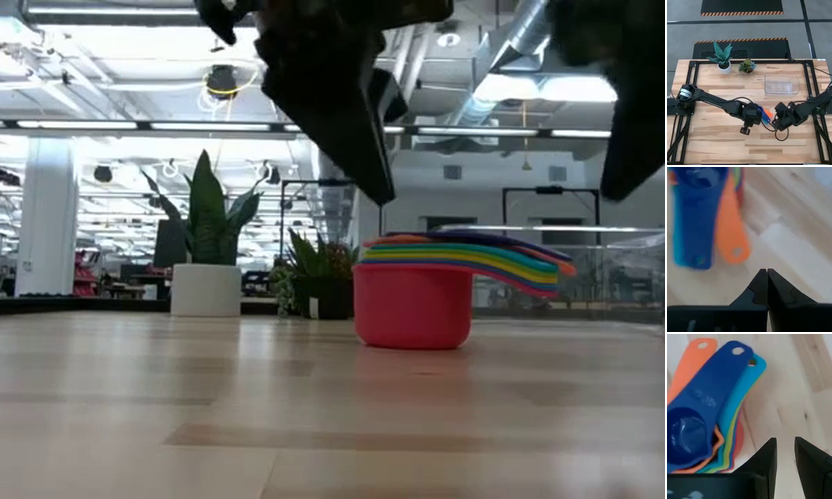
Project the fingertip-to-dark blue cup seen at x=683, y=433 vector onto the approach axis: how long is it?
Approximately 2.9 centimeters.
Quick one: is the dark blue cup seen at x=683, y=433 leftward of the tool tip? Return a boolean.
True
